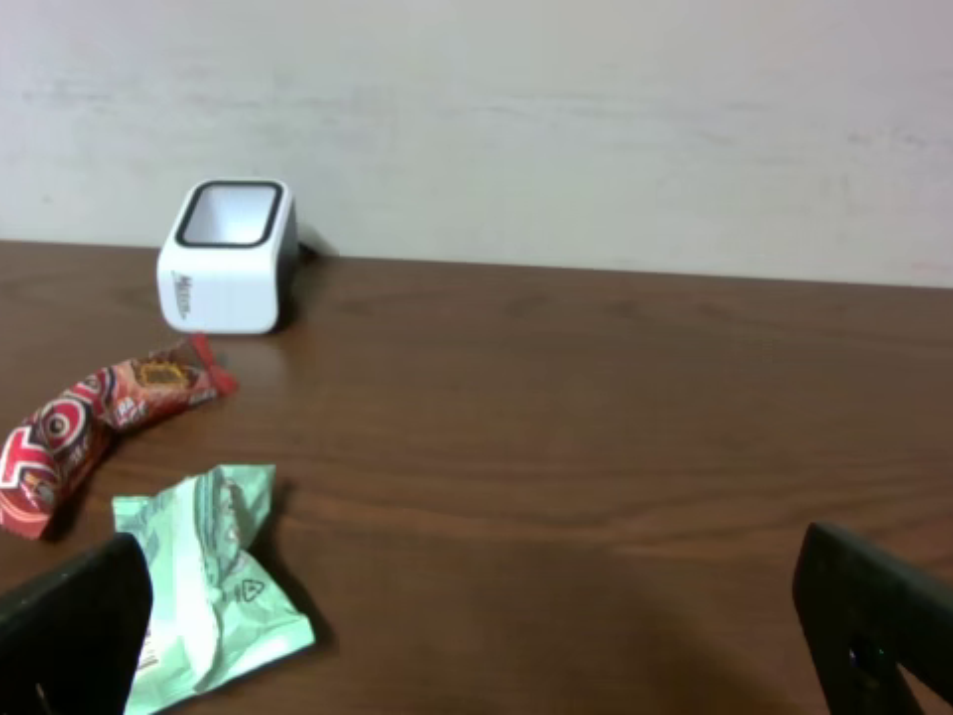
remaining fingertip advance to the green packet = 0.103 metres
jaw alignment to the green packet = Left by 0.088 metres; down by 0.118 metres
